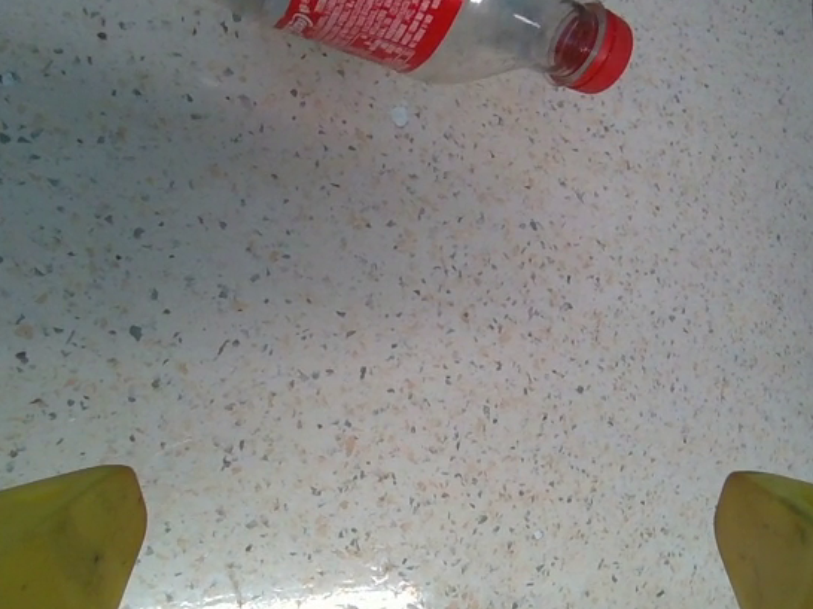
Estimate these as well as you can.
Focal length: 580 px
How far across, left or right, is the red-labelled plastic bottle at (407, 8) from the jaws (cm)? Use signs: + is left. 0.7
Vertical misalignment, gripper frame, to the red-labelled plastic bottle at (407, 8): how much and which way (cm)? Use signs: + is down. -6.9
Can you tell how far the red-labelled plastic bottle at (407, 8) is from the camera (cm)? 15.5
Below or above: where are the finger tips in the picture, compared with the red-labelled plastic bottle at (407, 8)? below
